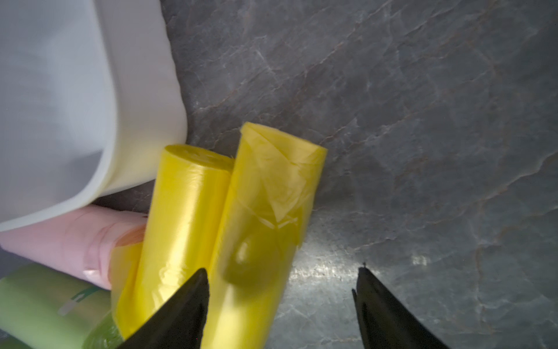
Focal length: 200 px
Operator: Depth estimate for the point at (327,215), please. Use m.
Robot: 0.133 metres
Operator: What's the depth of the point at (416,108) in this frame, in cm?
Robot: 11.6 centimetres
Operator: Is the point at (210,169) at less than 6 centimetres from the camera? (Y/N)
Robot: N
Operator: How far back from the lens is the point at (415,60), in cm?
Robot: 11.5 centimetres
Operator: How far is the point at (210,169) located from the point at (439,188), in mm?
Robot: 133 millimetres
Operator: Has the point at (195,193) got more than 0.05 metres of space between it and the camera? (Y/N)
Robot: Y
